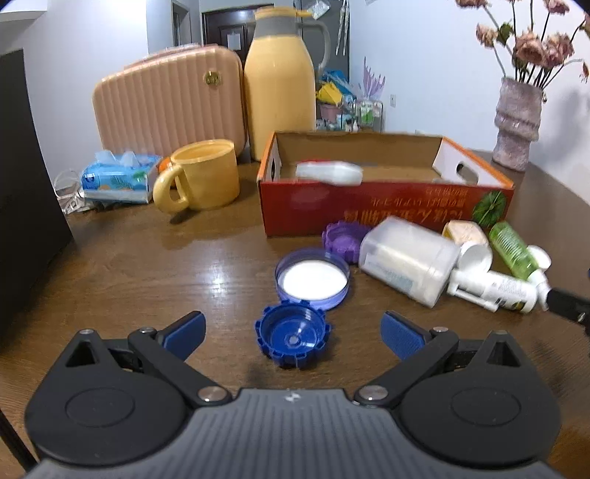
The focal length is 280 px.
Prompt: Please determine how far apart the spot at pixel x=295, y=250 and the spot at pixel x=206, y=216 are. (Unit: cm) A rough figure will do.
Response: ~15 centimeters

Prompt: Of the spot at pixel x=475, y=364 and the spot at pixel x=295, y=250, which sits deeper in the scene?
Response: The spot at pixel x=295, y=250

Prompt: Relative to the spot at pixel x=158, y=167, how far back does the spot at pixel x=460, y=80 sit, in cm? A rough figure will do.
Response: ~50 centimeters

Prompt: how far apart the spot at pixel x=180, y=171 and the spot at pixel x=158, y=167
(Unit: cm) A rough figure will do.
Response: ~14 centimeters

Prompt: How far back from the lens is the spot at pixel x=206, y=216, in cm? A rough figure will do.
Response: ~37 centimeters

